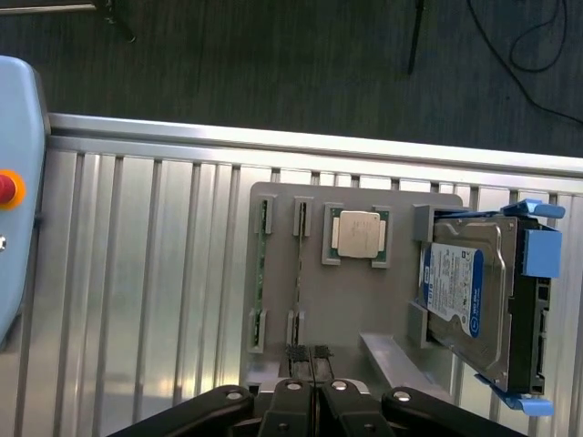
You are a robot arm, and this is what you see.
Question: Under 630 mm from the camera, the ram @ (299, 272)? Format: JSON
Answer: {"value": true}

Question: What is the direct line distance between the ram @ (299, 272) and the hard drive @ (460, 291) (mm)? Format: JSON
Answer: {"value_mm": 145}

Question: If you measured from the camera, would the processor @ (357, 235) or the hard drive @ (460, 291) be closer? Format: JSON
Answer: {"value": "hard drive"}

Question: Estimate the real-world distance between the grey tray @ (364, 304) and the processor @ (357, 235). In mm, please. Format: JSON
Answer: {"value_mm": 70}

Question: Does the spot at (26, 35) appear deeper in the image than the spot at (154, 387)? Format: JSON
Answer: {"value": true}

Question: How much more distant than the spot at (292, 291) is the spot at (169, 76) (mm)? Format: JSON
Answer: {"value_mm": 855}

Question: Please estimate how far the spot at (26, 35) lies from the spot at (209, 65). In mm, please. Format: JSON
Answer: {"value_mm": 627}

